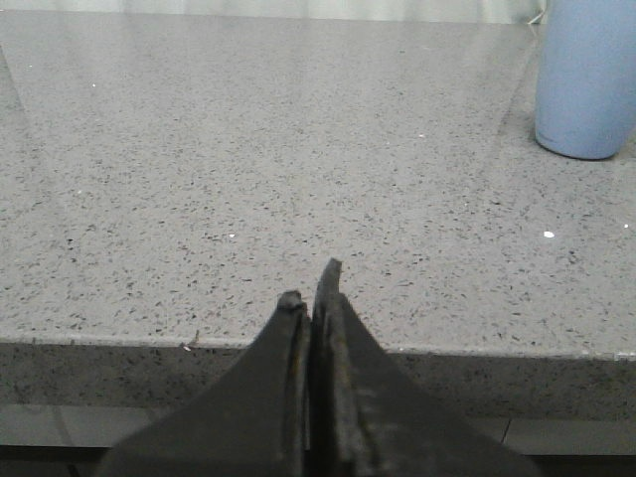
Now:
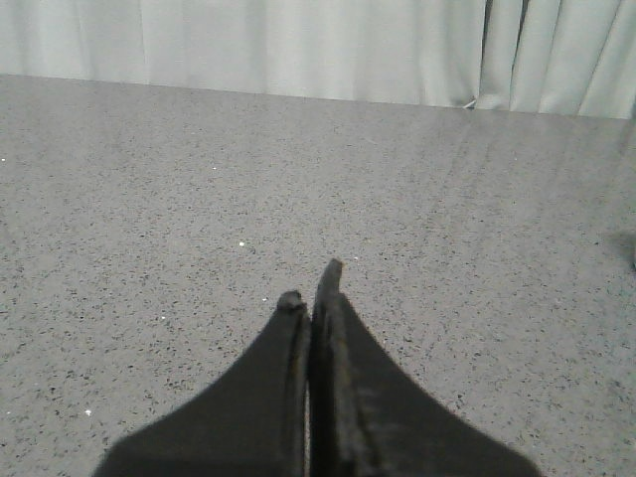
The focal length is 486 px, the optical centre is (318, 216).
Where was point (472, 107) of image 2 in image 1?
[538, 23]
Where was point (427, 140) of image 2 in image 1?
[492, 47]
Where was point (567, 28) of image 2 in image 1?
out of view
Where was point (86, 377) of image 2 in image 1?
[112, 231]
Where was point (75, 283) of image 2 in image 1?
[101, 156]
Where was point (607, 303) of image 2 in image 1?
out of view
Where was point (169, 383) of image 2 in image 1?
[209, 238]
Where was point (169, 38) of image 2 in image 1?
out of view
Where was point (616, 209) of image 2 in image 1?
out of view
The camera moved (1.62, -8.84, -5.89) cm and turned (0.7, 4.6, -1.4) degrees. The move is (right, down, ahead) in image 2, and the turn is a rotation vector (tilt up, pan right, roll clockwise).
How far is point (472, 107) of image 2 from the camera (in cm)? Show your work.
Match in image 1: (538, 23)
Lens distortion: small
With the camera's turn undone = (538, 23) rotated by (-0.7, -4.6, 1.4) degrees = (496, 41)
Parallax in y = 41 - 107 = -66 px
Pixels from centre = 41 - 216 = -175 px
Depth = (focal length × move down - pixels from centre × move ahead) / parallax = (486 × (-8.84) - (-175) × (-5.89)) / (-66) = (-4296.24 - 1030.75) / (-66) = -5326.99 / (-66) = 80.7 cm
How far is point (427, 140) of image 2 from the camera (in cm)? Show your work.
Match in image 1: (492, 47)
Lens distortion: small
With the camera's turn undone = (492, 47) rotated by (-0.7, -4.6, 1.4) degrees = (452, 61)
Parallax in y = 61 - 140 = -79 px
Pixels from centre = 61 - 216 = -155 px
Depth = (focal length × move down - pixels from centre × move ahead) / parallax = (486 × (-8.84) - (-155) × (-5.89)) / (-79) = (-4296.24 - 912.95) / (-79) = -5209.19 / (-79) = 65.9 cm
